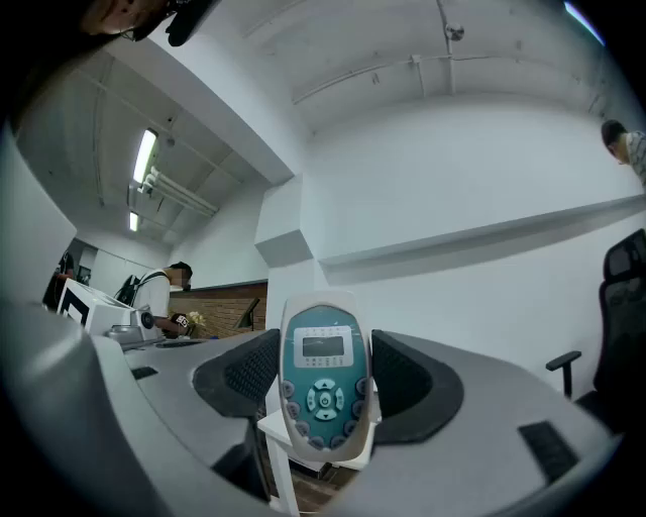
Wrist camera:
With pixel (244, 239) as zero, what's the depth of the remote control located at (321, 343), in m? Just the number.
-1.47
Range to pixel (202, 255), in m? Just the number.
2.05
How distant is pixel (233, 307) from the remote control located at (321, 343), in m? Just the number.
1.81
